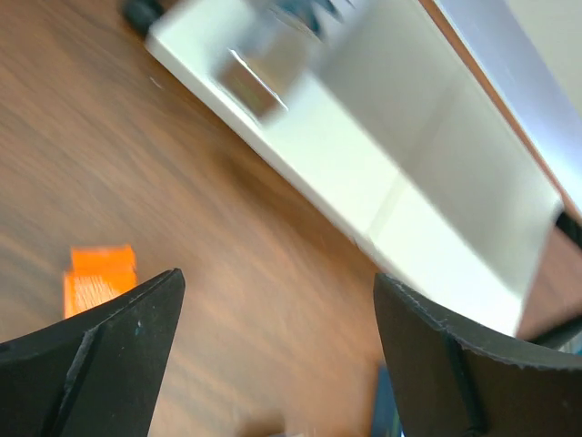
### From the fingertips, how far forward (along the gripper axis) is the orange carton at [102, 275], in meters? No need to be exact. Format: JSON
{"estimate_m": 0.04}

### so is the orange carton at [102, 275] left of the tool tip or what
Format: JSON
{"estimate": true}

